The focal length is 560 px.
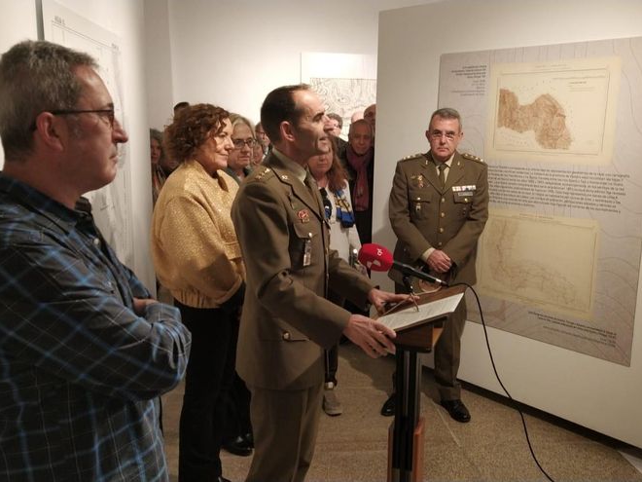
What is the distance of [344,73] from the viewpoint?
19.5ft

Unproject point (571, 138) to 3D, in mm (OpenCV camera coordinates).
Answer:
(1364, -556, 2993)

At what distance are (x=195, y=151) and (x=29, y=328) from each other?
5.19 feet

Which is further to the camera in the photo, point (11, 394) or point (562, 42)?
point (562, 42)

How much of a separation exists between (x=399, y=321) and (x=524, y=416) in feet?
7.11

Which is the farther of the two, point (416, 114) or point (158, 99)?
point (158, 99)

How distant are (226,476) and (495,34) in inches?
111

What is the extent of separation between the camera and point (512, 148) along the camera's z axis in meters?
3.26

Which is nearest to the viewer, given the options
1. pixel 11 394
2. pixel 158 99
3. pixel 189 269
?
pixel 11 394

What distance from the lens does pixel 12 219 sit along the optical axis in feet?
3.21

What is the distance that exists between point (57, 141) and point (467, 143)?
2.85m

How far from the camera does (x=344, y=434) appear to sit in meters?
3.13

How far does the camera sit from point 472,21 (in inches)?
132

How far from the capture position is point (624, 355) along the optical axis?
2867 millimetres

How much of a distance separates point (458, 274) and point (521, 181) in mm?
658

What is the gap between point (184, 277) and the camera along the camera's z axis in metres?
2.33

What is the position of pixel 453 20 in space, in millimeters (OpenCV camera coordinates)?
(825, -1364, 3448)

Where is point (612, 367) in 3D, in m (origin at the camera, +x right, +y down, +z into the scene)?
(1.56, 0.68, 2.93)

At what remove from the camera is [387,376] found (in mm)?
3933

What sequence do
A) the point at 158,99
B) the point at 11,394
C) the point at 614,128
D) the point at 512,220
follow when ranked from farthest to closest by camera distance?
the point at 158,99
the point at 512,220
the point at 614,128
the point at 11,394

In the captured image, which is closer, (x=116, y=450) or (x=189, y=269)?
(x=116, y=450)

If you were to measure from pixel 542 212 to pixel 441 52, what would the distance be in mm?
1212

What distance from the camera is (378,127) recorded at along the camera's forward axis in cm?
395
